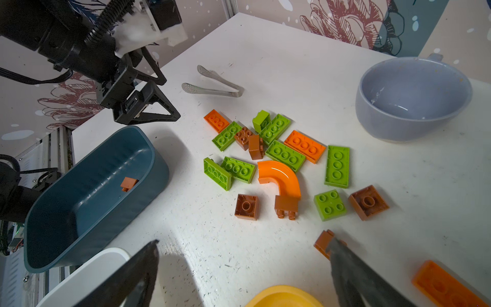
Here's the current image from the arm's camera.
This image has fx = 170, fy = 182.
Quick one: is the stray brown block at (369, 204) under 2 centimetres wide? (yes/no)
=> no
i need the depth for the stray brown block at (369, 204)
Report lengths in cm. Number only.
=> 23.4
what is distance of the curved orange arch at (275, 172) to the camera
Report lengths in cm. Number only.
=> 29.2
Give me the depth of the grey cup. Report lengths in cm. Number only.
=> 27.0
